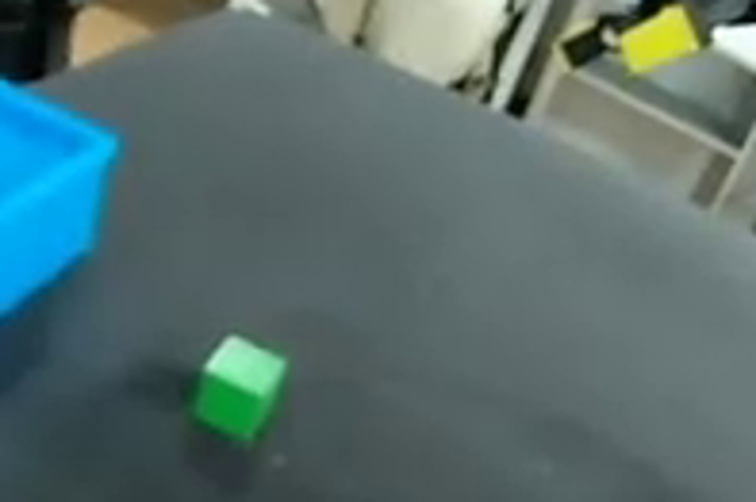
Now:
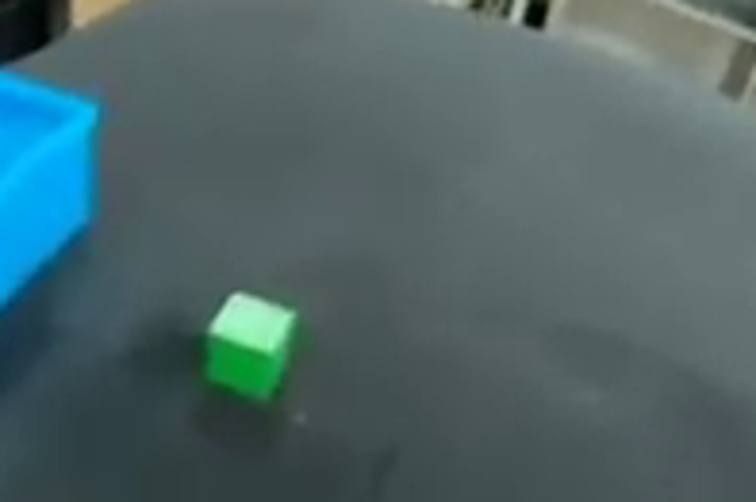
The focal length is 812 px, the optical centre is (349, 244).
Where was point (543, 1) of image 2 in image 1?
[527, 91]
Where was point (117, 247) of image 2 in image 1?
[115, 278]
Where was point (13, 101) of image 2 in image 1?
[33, 121]
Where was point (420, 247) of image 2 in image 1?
[402, 316]
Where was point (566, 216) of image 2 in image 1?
[540, 303]
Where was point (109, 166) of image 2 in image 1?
[112, 199]
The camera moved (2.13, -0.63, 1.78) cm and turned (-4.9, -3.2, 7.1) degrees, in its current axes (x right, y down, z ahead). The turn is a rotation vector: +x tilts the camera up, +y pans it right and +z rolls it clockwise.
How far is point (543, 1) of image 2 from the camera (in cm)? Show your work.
In image 1: (527, 91)
Lens distortion: too large to triangulate
Depth: about 256.5 cm
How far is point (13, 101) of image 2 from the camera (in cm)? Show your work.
In image 1: (33, 121)
Lens distortion: too large to triangulate
Depth: about 39.0 cm
